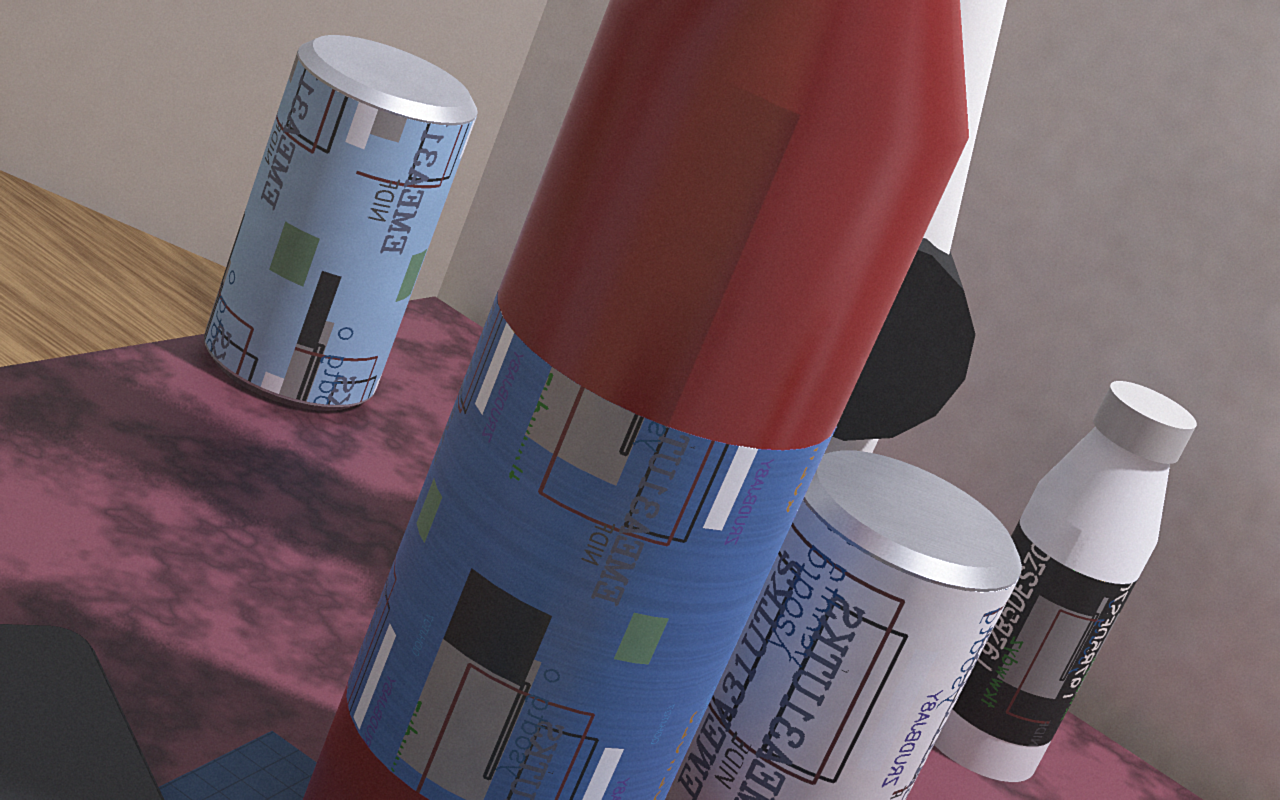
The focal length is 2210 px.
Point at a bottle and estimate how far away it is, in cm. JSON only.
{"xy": [1068, 582], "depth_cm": 71.5}
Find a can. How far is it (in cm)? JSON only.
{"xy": [338, 222], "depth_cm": 76.4}
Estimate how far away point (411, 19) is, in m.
3.043
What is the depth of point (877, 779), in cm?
59.8
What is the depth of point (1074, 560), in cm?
71.2
